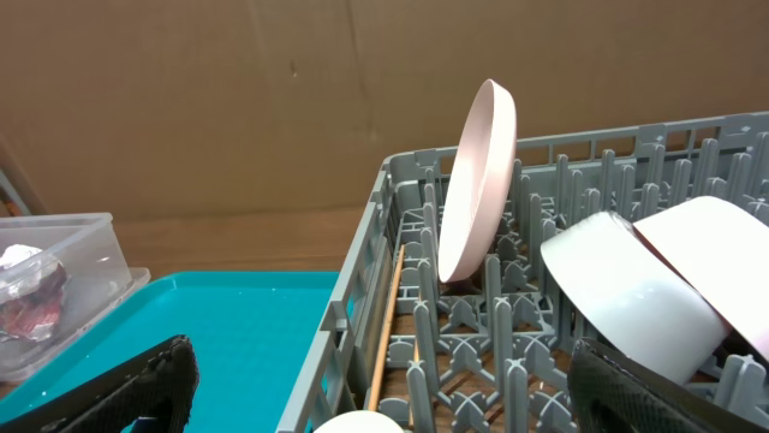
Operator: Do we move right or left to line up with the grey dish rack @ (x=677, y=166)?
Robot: right
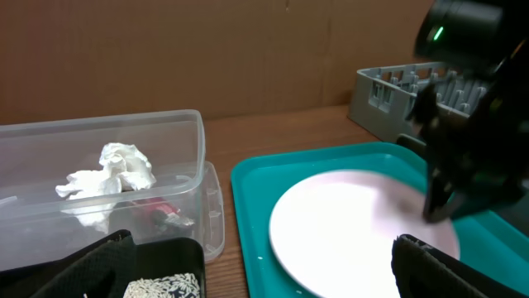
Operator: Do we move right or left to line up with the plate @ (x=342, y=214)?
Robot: right
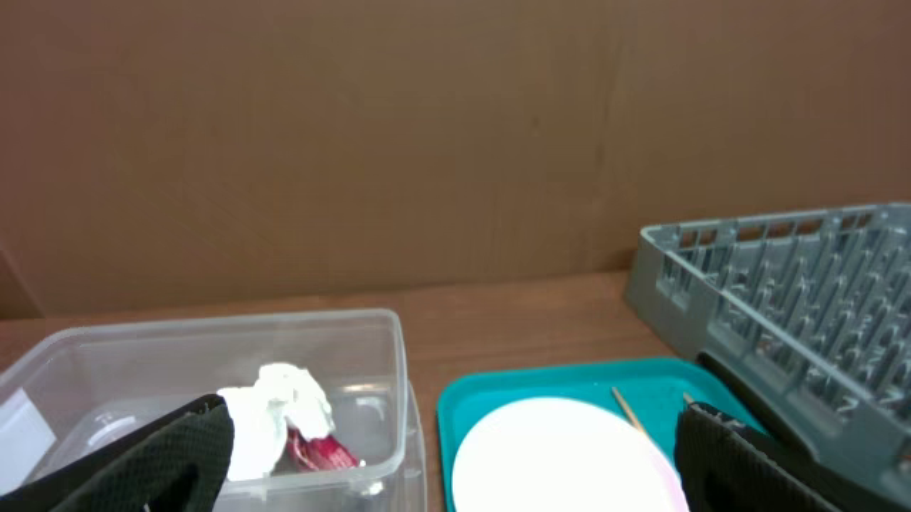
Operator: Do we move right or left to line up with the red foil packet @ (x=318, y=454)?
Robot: left
